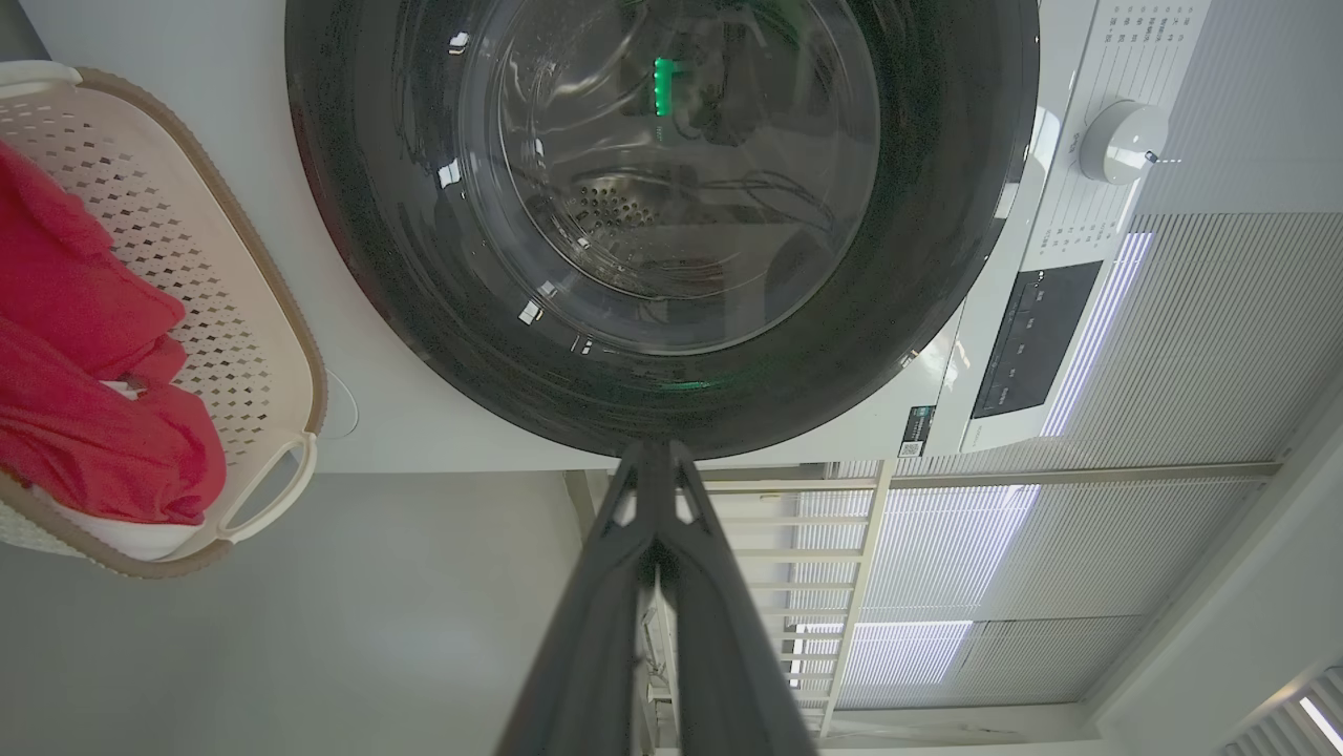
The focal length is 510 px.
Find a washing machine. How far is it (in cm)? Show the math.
Pixel: (683, 206)
Endpoints: (331, 235), (1127, 235)
Size in pixels = 1127 - 331 = 796 px
Actual size ~ 62.3 cm
Depth = focal length * actual size / size in pixels = 510 * 62.3 / 796 = 39.9 cm
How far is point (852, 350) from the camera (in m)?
0.41
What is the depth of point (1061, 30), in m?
0.32
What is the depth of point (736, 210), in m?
0.42
